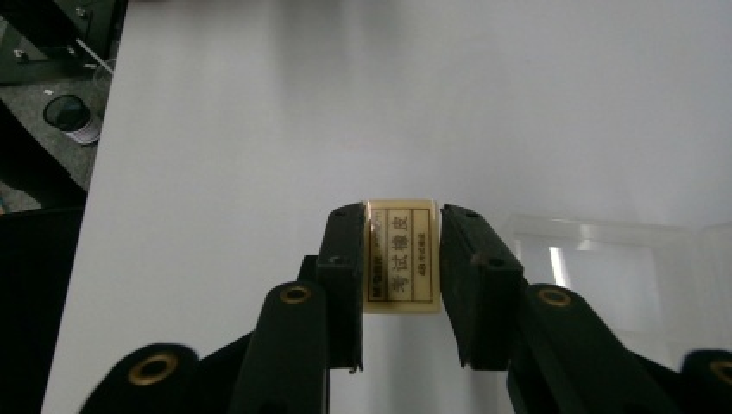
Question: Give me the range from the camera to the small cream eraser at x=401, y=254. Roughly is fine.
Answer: Depth: 9 centimeters.

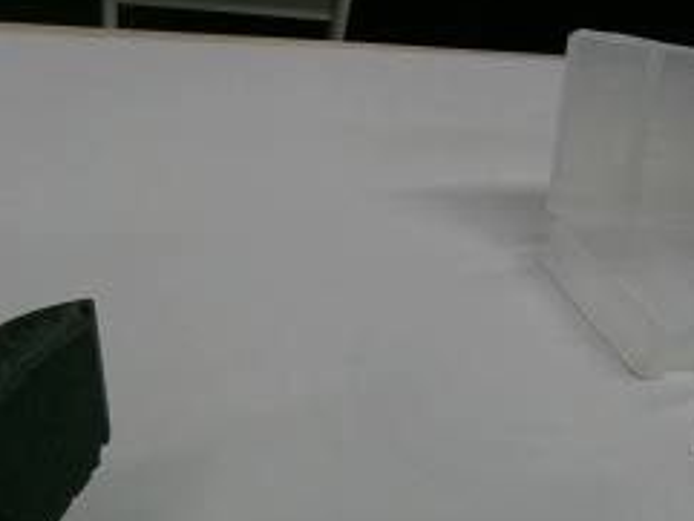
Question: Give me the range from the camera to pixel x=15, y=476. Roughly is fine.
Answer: Depth: 7 centimeters.

